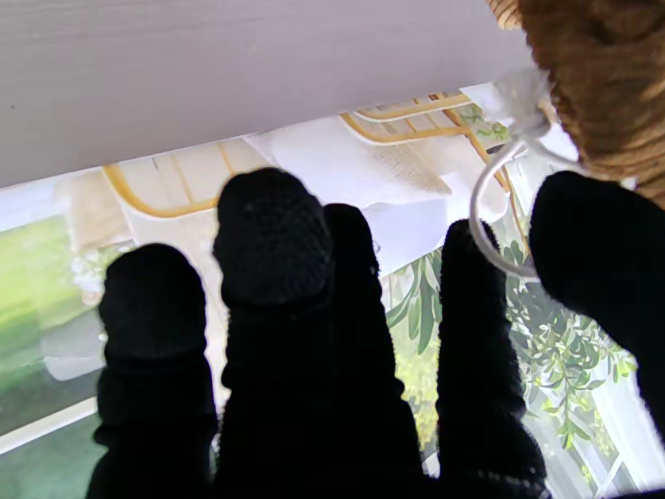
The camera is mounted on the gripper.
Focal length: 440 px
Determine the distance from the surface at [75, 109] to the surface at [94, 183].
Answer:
12.0 centimetres
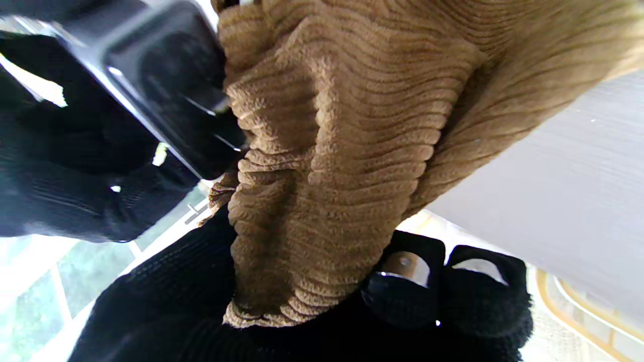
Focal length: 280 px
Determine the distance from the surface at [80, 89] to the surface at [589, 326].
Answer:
55.5 centimetres
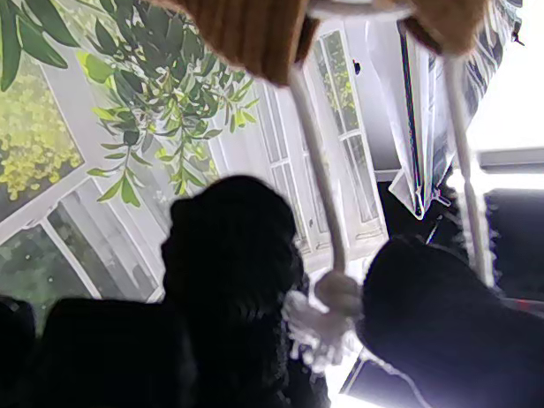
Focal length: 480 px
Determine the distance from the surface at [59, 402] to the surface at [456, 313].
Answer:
7.2 centimetres
